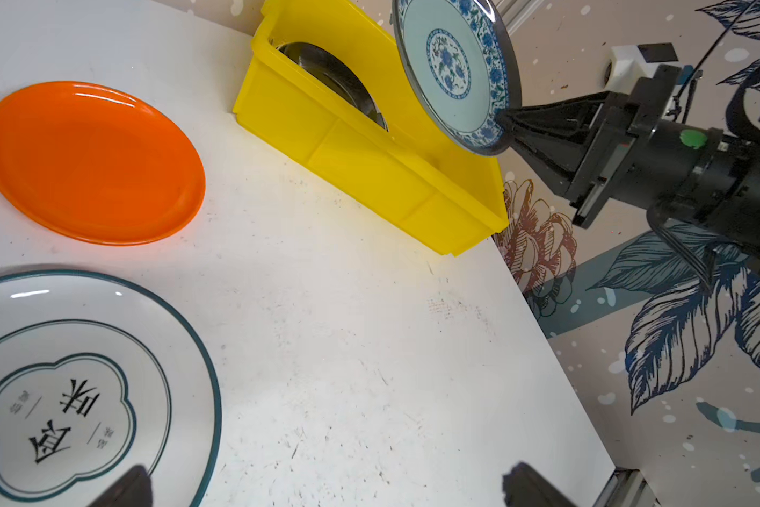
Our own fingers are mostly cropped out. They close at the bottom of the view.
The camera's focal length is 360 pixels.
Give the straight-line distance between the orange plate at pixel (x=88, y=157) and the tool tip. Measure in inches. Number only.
12.3

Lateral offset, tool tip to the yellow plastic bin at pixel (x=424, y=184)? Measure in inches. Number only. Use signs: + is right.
+4.6

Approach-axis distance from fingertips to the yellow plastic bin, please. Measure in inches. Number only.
14.5

